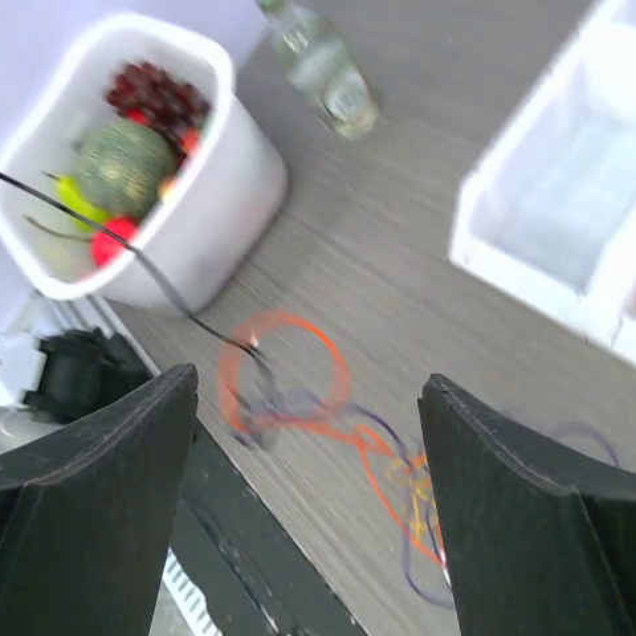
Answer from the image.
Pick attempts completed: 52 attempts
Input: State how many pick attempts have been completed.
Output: 52 attempts have been completed.
Input: If you want to line up with the bin seen at 223,199, is it a left or a right move?
Output: From what I can see, left.
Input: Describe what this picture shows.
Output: Between two dark gripper fingers, a grey wood-grain surface holds a white tub of fruit, a clear bottle, tangled orange and purple cords, and a white container.
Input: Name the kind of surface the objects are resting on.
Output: They are on a grey surface with a wood-grain look.
Input: How far left/right must the TCP travel to sit in line with the bottle seen at 321,60? In centimetres, please.
Output: For the bottle seen at 321,60: 0.6cm right.
